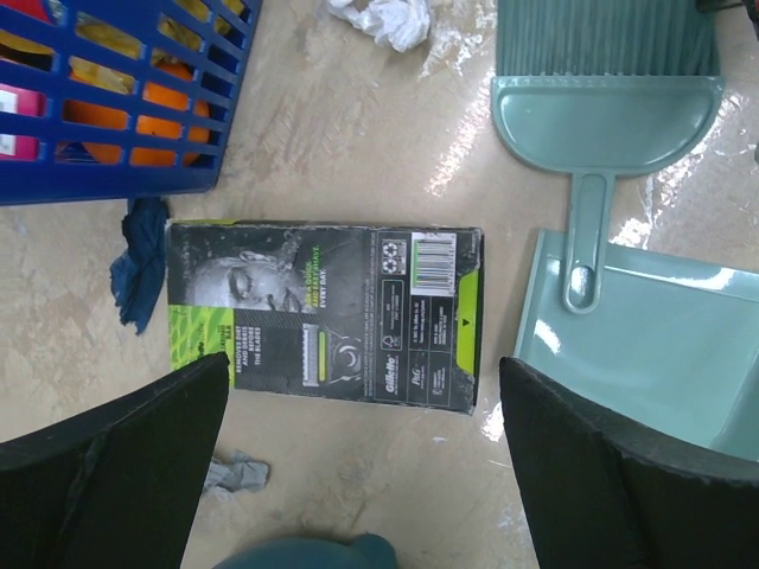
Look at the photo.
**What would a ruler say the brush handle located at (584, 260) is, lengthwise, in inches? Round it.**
Best guess, 3 inches.

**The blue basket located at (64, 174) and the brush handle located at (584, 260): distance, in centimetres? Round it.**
~26 centimetres

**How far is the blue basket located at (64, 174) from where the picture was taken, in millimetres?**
Looks like 187 millimetres.

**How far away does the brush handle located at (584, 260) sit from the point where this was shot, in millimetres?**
272 millimetres or so.

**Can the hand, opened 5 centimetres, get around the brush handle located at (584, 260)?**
yes

